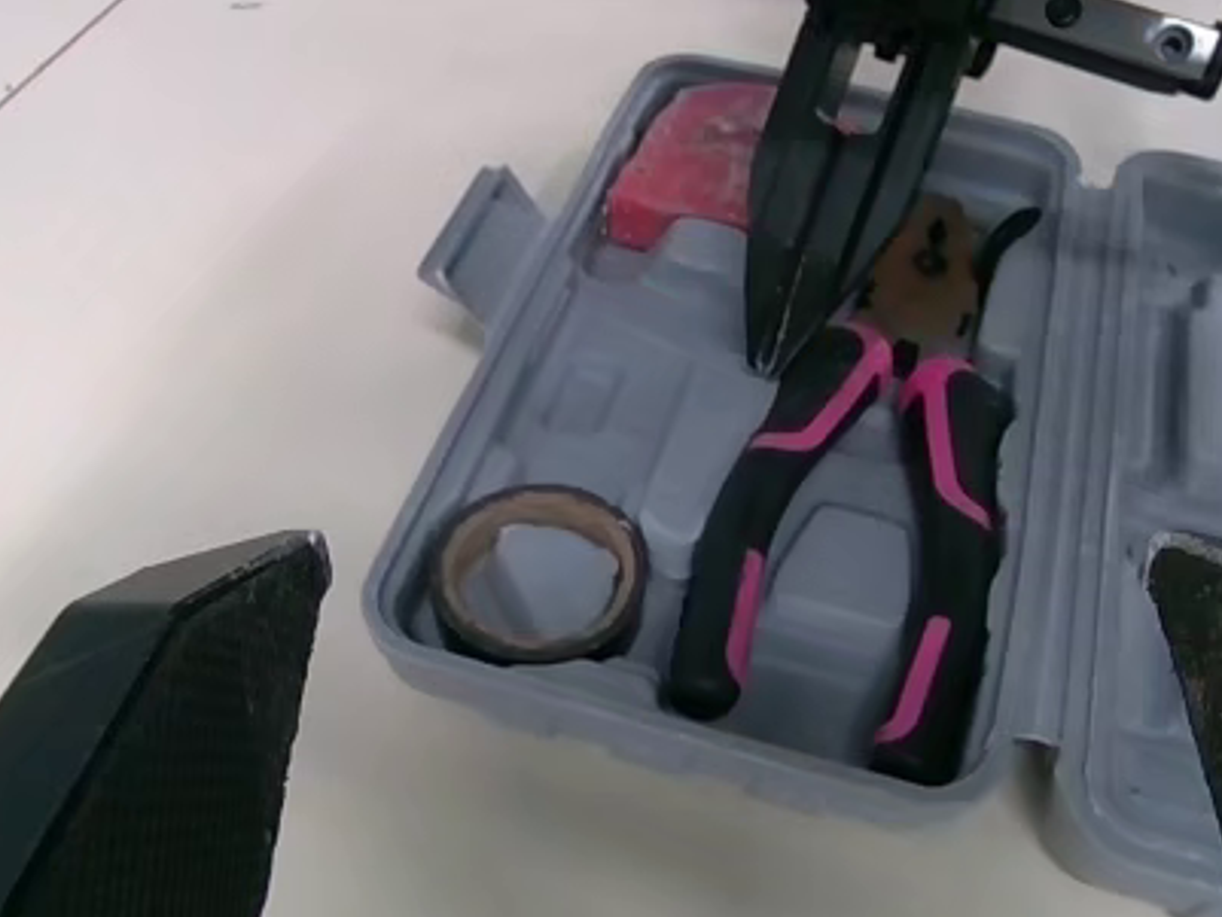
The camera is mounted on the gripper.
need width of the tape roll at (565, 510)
4.2 centimeters
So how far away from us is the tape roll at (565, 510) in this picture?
24.4 centimeters
